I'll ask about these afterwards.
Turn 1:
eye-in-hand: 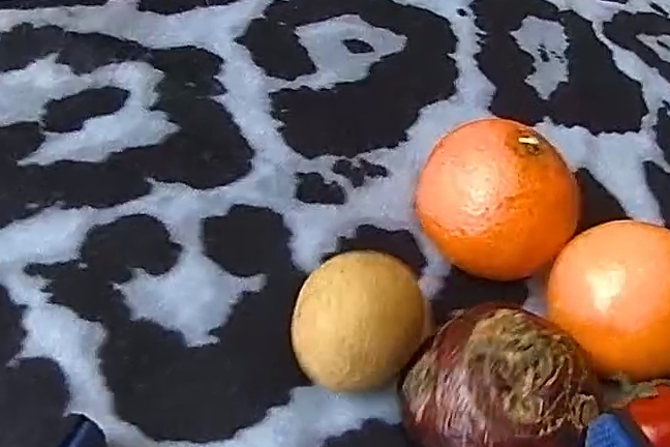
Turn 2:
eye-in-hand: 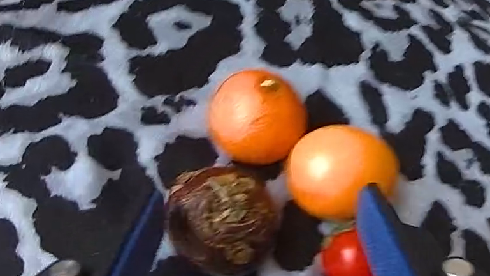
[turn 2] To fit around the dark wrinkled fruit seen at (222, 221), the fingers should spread 42 millimetres.
